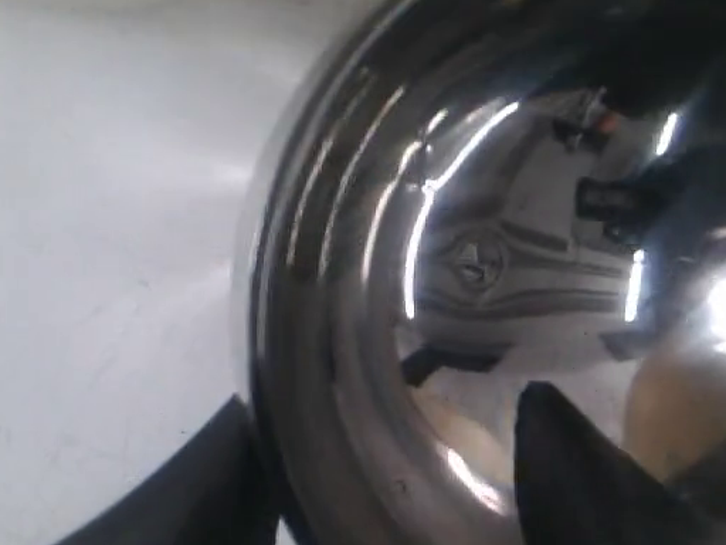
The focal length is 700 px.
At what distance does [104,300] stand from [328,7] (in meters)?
0.079

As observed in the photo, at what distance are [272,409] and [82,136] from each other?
0.072 m

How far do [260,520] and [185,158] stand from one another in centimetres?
7.8

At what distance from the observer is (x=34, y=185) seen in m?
0.139

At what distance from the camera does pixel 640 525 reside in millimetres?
75

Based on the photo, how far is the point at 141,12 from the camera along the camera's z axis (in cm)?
14.0

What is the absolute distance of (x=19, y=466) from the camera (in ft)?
0.473

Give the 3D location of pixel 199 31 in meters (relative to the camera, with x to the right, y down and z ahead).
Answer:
(-0.034, -0.050, 0.145)

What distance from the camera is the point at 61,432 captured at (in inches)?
5.75

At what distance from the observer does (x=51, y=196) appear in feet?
0.460

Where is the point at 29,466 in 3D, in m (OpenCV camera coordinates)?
(-0.066, 0.038, 0.145)

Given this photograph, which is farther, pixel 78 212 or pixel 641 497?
pixel 78 212

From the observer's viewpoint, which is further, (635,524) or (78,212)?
(78,212)

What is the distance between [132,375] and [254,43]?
0.075 meters

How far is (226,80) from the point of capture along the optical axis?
0.149 metres

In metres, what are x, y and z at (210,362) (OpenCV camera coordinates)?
(-0.033, 0.020, 0.155)

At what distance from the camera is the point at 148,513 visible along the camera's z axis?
0.079 metres

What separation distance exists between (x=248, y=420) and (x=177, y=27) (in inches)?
3.36

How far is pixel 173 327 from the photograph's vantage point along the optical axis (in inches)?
5.97

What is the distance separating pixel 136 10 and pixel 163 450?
0.091 meters
